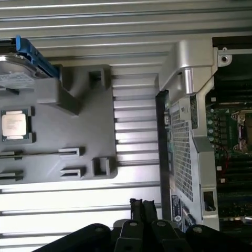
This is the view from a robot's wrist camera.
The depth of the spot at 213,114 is 36 centimeters.
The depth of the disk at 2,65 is 24 centimeters.
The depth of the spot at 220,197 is 35 centimeters.
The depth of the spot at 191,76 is 22 centimeters.
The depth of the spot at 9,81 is 31 centimeters.
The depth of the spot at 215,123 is 36 centimeters.
